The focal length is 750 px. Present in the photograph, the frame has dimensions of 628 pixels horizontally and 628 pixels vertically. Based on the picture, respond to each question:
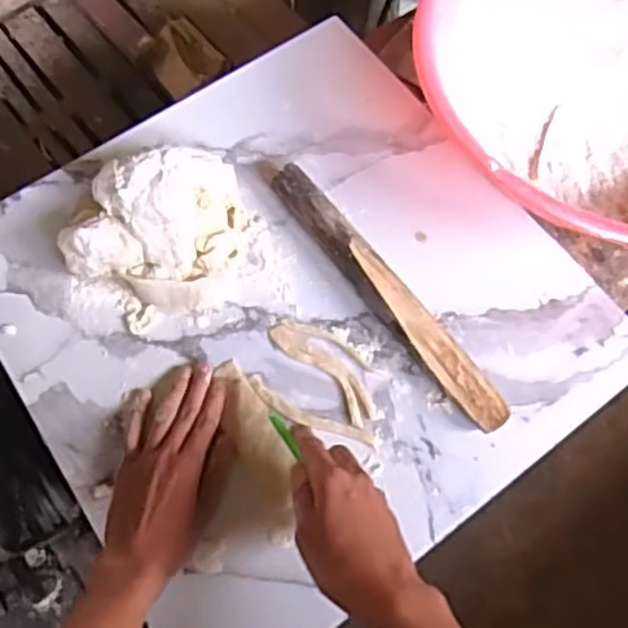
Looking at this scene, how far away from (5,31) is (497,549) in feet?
4.197

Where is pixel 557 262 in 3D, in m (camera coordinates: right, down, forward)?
(0.236, -0.052, 0.737)

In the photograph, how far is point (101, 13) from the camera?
119.5 centimetres

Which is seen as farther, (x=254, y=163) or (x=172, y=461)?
(x=254, y=163)

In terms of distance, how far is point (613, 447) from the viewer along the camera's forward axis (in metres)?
1.506

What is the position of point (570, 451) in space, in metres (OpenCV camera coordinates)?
(0.485, 0.254, 1.492)

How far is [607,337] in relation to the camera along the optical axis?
0.715 metres

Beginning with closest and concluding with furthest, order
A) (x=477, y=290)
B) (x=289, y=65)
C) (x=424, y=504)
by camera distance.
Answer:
(x=424, y=504) < (x=477, y=290) < (x=289, y=65)

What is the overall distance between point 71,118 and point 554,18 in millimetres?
779

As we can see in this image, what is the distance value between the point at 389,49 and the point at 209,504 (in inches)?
20.72

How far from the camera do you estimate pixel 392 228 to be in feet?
2.428

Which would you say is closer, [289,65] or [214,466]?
[214,466]

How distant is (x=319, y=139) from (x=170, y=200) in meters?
0.191

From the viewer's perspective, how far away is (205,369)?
0.676m

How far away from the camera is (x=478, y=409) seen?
0.660 m

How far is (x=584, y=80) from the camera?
81.6 centimetres

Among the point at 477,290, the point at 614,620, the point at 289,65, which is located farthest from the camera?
the point at 614,620

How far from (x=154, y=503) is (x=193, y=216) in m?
0.246

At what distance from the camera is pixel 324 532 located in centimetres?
53.5

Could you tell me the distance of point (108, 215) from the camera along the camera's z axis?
26.40 inches

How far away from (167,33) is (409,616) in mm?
1029

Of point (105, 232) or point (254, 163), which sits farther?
point (254, 163)

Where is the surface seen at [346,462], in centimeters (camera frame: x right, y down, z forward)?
(2.3, 10.8, 57.6)
